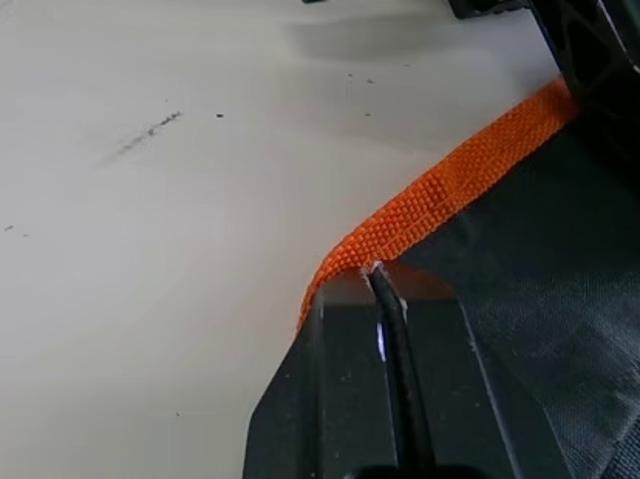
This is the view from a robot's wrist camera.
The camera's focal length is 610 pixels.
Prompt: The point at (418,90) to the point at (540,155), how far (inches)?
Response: 1.3 in

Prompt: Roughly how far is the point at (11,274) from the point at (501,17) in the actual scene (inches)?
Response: 5.3 in

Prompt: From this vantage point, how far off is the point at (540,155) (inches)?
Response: 5.1 in

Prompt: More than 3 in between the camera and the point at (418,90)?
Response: Yes

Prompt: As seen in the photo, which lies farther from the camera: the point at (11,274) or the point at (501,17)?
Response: The point at (501,17)

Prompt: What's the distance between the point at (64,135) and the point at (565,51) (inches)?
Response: 4.3 in

